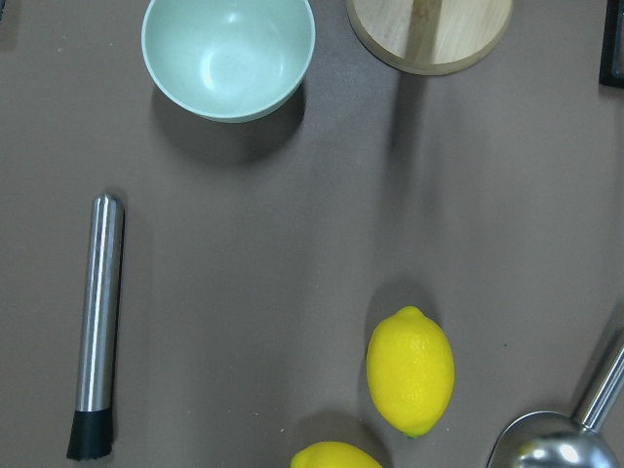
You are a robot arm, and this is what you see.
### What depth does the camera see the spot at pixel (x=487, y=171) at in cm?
38.9 cm

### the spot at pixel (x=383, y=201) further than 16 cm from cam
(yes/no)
yes

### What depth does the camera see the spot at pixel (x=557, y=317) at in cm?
37.4 cm

